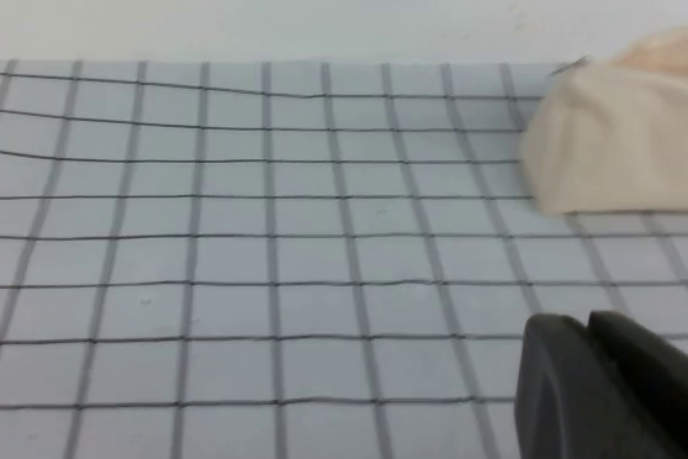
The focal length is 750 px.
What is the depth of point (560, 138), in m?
0.45
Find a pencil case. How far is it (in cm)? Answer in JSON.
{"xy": [620, 138], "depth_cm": 42.6}
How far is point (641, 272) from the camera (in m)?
0.44
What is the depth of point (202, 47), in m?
0.57
